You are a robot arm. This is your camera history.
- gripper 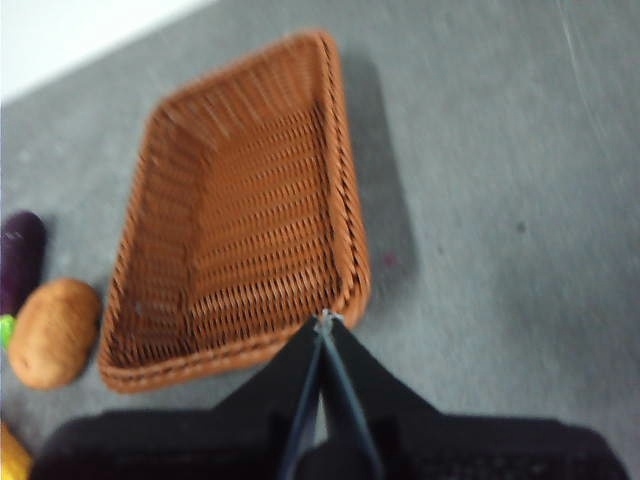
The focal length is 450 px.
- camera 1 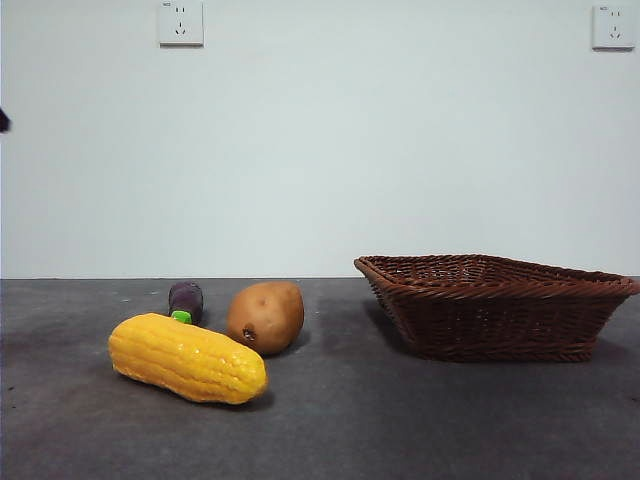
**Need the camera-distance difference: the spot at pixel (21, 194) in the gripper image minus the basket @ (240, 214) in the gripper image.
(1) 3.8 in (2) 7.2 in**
(2)

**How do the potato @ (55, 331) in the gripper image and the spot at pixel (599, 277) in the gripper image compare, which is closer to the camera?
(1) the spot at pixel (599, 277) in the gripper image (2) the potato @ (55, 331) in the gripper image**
(1)

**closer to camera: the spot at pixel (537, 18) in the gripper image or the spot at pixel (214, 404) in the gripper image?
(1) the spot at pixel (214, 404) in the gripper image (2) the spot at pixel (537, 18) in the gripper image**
(1)

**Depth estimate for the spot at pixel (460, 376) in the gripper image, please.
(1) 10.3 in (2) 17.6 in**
(1)

